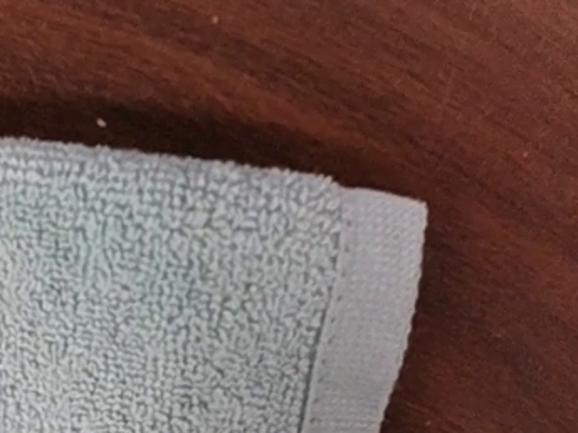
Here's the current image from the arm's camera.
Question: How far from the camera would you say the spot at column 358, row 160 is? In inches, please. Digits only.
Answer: 3.6

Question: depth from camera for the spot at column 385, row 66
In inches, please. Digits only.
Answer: 3.6

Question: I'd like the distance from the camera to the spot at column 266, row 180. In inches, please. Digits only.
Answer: 3.3

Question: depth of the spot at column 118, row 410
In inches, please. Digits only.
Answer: 3.4

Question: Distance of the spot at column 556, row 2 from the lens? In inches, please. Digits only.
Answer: 3.6

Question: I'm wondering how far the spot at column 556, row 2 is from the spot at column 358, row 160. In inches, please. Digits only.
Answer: 1.9

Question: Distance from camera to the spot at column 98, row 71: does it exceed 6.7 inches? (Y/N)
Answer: N

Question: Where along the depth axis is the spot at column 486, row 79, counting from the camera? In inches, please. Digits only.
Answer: 3.6

